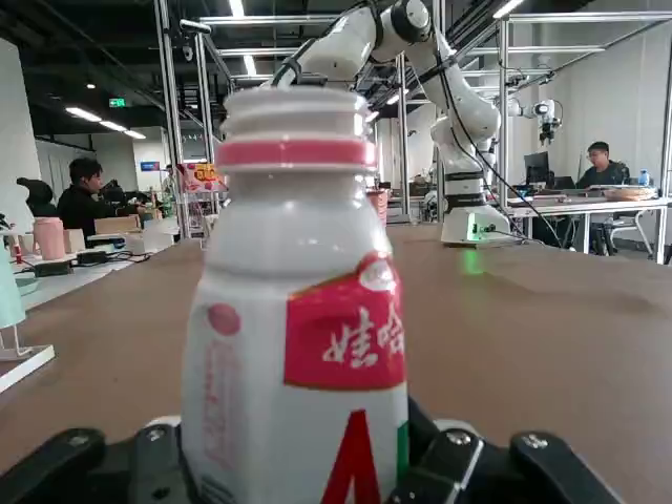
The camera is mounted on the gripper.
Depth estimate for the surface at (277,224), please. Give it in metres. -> 0.089 metres
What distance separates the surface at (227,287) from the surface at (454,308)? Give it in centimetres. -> 54.2 centimetres
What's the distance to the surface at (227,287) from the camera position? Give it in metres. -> 0.090 metres
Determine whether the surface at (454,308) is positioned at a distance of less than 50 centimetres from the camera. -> No
